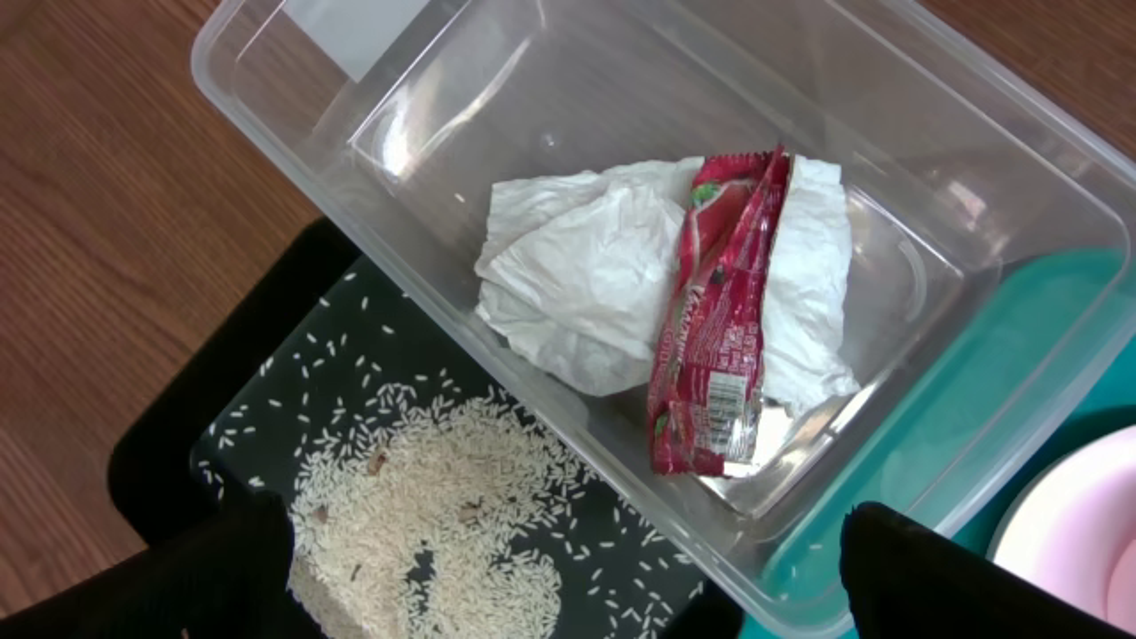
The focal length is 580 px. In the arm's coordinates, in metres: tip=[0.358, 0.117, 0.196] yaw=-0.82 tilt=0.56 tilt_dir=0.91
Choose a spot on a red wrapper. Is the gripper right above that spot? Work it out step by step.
Red wrapper: at (703, 393)
Spot straight below the gripper: (596, 450)
Gap right in the picture ≈ 0.042 m
Gap up in the picture ≈ 0.019 m
Picture right, in the arm's axes = (cos(yaw), sin(yaw)) = (cos(-0.82), sin(-0.82)) = (0.682, -0.731)
Picture up, in the arm's axes = (-sin(yaw), cos(yaw)) = (0.731, 0.682)
Move = gap right · picture right + gap up · picture up = 0.042 · (0.682, -0.731) + 0.019 · (0.731, 0.682) = (0.043, -0.018) m
New position = tip + move = (0.358, 0.117) + (0.043, -0.018) = (0.401, 0.099) m
Length of the move = √(0.043² + (-0.018)²) = 0.047 m
Lined up (within 0.02 m)? 0.047 ≥ 0.02, so no
